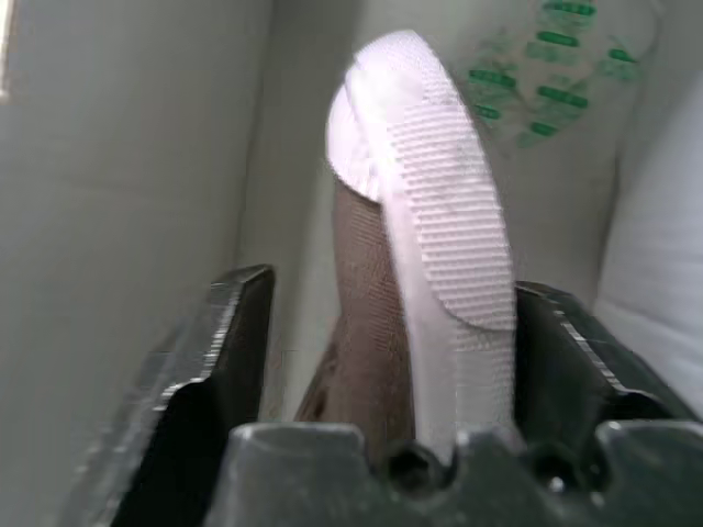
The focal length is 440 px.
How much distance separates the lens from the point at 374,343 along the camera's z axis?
8.3 centimetres

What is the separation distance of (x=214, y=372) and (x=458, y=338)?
0.123 feet

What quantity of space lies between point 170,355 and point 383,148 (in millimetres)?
47

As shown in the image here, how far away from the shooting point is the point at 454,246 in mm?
69

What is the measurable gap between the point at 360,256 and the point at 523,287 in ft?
0.11

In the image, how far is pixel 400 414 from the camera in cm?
8.2

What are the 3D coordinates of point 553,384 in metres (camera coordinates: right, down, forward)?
(0.035, 0.021, 0.073)

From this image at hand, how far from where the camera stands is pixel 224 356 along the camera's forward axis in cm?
6.4

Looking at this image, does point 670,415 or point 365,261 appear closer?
point 670,415

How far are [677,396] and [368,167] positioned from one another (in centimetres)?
5.9

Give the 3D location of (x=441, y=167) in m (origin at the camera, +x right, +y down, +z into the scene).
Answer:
(0.015, -0.016, 0.072)

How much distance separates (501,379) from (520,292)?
2.1 centimetres

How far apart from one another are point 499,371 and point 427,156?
3.8 cm

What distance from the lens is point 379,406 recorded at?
8.5 cm

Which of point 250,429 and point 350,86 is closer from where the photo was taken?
point 250,429

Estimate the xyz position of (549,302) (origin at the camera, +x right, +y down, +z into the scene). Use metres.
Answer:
(0.037, 0.007, 0.080)

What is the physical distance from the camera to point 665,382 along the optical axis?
0.208 ft

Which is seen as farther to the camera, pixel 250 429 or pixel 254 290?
pixel 254 290

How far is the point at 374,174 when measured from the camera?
0.07 m

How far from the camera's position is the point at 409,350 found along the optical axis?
7.5 centimetres

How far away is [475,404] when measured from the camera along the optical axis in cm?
7.1
